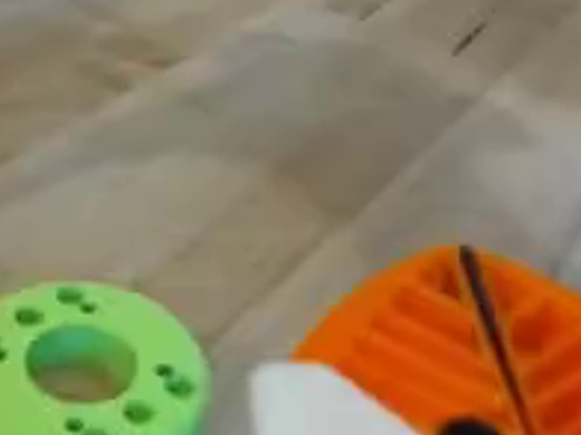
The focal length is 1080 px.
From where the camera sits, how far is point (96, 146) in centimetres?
50.0

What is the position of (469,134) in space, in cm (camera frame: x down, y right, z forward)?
(-4.3, 9.3, 57.9)

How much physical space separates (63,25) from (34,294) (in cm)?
24.7

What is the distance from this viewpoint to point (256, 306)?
0.432 metres

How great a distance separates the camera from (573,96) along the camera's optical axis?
2.088 ft

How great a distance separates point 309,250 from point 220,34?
0.193 m

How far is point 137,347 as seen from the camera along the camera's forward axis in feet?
1.219

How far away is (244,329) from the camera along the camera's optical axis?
0.419 meters

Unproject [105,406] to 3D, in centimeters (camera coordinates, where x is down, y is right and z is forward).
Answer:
(6.2, -6.0, 34.6)

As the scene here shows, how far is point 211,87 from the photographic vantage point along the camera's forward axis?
566mm

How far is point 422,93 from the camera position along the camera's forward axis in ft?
1.984

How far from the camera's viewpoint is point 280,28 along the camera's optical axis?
63.5 centimetres

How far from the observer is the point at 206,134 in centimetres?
52.8

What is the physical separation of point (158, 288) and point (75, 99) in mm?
143

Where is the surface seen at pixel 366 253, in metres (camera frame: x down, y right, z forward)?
(0.016, 0.032, 0.476)
